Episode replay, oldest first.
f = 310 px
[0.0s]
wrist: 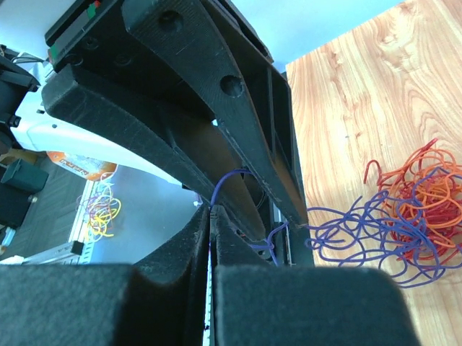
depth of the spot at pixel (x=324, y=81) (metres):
0.506
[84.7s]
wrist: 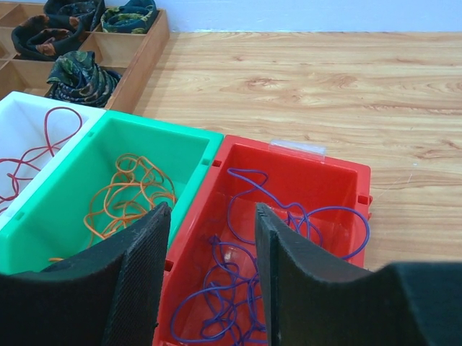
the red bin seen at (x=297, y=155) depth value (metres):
0.250
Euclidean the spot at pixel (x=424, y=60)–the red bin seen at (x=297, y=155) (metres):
0.352
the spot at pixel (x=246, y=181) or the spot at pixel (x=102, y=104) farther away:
spot at pixel (x=102, y=104)
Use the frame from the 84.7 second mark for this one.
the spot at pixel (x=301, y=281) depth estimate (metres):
0.064
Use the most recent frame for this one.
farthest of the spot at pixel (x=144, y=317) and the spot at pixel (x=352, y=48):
spot at pixel (x=352, y=48)
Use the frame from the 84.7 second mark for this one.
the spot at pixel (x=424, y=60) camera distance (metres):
0.462
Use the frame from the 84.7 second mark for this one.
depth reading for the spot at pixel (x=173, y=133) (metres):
0.275
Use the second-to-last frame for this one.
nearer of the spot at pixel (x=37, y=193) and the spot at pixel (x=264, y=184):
spot at pixel (x=264, y=184)
